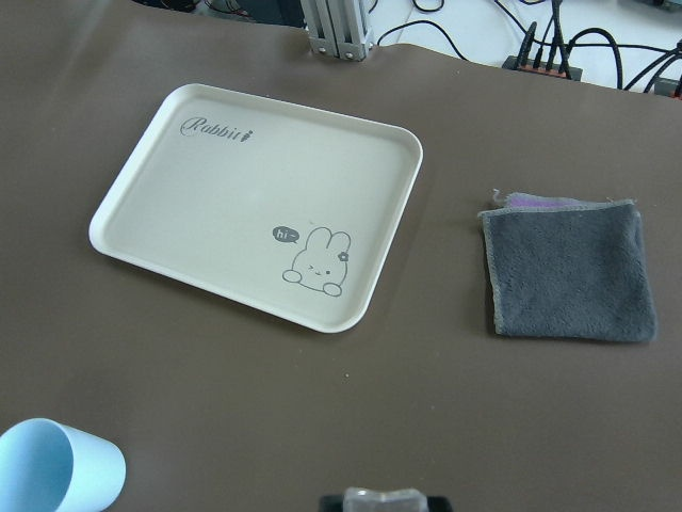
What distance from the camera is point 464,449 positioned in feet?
1.249

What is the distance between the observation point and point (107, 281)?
49.6 centimetres

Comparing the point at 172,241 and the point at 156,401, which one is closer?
the point at 156,401

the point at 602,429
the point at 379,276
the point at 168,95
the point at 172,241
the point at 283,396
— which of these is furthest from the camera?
the point at 168,95

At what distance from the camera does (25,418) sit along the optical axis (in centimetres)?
45.2

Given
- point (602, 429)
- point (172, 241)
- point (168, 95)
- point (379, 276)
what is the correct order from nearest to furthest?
point (602, 429)
point (379, 276)
point (172, 241)
point (168, 95)

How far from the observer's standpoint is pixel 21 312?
0.498 metres

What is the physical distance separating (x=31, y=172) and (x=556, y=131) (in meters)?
0.580

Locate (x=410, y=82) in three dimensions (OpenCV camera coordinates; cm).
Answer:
(7.4, -18.5, 53.2)

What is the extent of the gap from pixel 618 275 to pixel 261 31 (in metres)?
0.478

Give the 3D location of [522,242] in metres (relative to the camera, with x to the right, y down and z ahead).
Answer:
(0.157, -0.010, 0.429)

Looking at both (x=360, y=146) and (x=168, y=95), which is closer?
(x=360, y=146)

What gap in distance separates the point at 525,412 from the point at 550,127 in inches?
10.73

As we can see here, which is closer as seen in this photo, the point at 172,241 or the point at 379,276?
the point at 379,276

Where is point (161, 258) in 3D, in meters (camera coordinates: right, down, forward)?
(-0.182, 0.004, 0.495)

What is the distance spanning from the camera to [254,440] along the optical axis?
0.410 metres

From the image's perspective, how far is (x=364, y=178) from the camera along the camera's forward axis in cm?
49.2

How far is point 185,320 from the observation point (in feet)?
1.524

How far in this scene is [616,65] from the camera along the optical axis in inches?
22.66

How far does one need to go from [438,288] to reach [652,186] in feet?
0.701

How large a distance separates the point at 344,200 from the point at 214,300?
0.519 feet

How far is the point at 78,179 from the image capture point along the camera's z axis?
1.827 feet

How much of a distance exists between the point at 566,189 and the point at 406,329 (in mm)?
197
